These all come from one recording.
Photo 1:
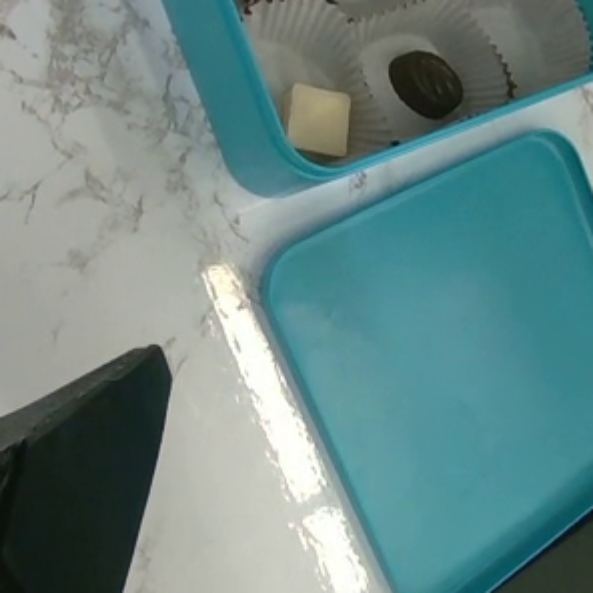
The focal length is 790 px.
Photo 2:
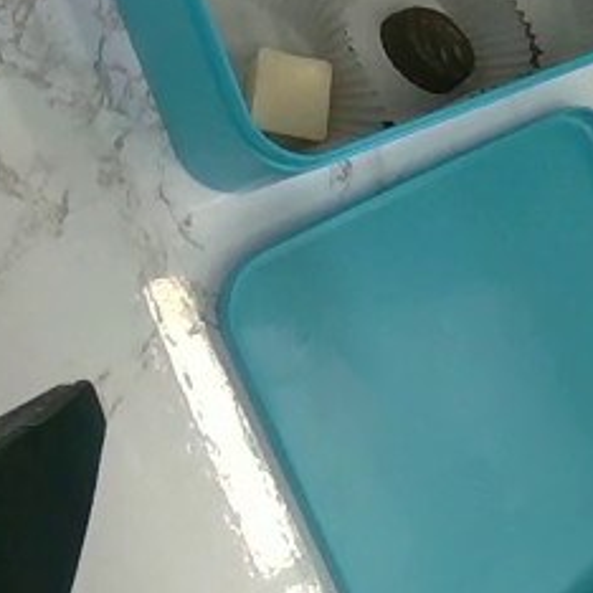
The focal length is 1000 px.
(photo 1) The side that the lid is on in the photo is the right.
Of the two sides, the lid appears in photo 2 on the right.
